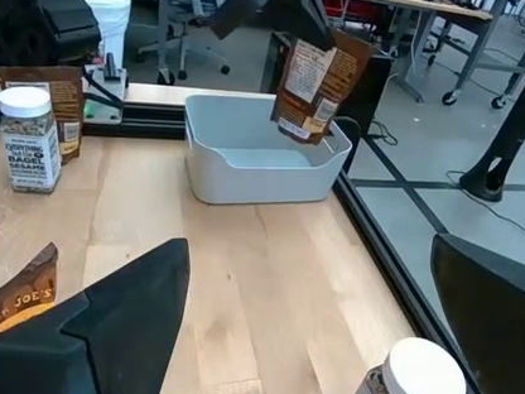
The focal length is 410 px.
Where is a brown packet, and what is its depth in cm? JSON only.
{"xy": [307, 86], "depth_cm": 44.2}
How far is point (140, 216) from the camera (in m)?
0.45
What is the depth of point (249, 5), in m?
0.32
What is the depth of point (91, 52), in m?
0.51
